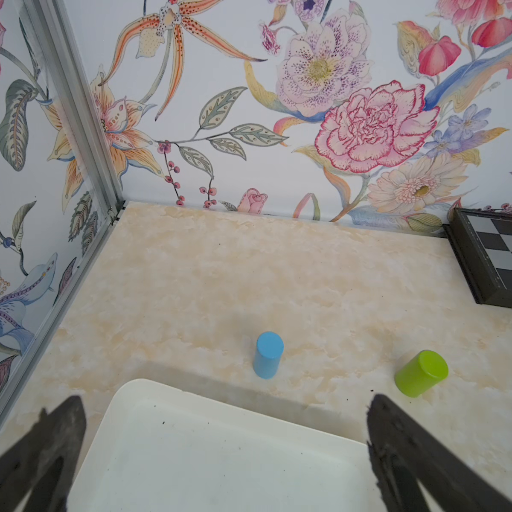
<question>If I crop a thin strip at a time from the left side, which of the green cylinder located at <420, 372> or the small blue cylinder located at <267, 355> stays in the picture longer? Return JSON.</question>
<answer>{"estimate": "the green cylinder"}</answer>
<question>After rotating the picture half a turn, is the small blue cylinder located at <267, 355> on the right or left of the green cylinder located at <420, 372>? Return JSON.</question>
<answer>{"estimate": "right"}</answer>
